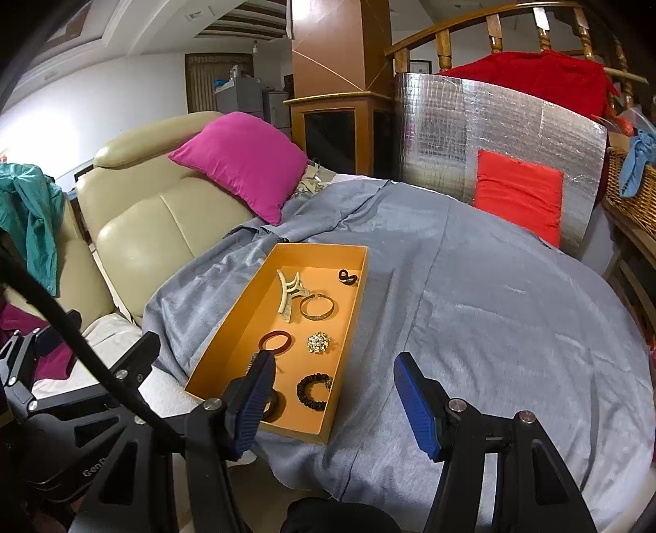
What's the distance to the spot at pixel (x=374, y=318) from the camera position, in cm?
41.9 centimetres.
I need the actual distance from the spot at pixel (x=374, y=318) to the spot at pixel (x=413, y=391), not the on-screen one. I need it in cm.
32.5 centimetres.
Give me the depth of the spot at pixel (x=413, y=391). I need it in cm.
9.7 centimetres.
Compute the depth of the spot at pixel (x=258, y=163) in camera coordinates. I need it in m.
0.644 metres.
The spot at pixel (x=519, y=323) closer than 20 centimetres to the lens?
No.
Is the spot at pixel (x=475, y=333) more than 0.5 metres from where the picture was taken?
No.
